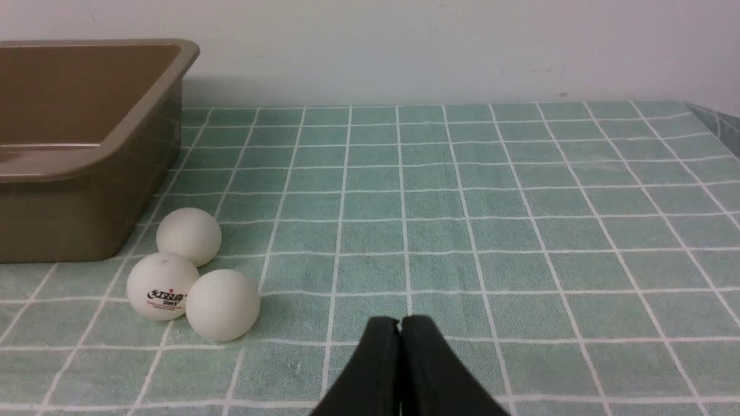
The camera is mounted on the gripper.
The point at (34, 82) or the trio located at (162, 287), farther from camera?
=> The point at (34, 82) is more distant.
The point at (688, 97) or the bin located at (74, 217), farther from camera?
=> The point at (688, 97) is more distant.
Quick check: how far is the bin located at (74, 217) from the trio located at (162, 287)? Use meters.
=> Approximately 0.084 m.
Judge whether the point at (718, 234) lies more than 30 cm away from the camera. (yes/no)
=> yes
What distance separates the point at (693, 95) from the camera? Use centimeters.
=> Estimated at 56.2 cm.
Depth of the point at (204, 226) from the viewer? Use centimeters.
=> Somewhere near 35.9 cm.
